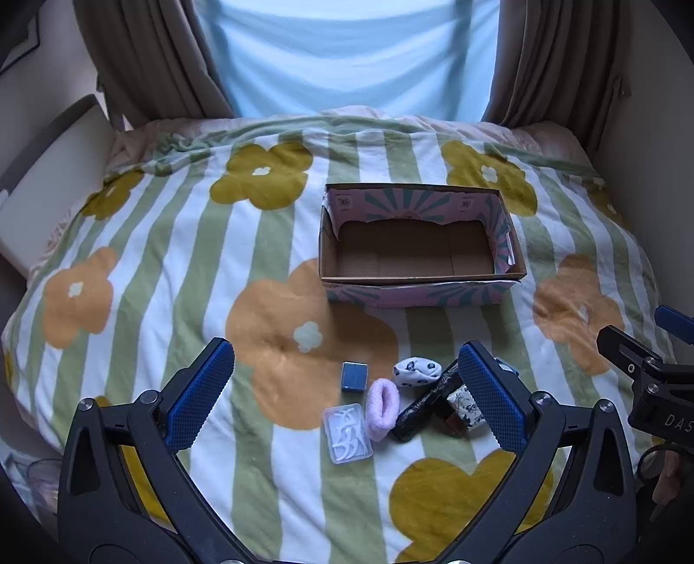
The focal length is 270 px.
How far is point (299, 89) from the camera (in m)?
0.803
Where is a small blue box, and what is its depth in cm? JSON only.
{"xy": [355, 376], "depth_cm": 34.0}
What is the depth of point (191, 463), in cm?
24.9
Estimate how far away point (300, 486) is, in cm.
26.3
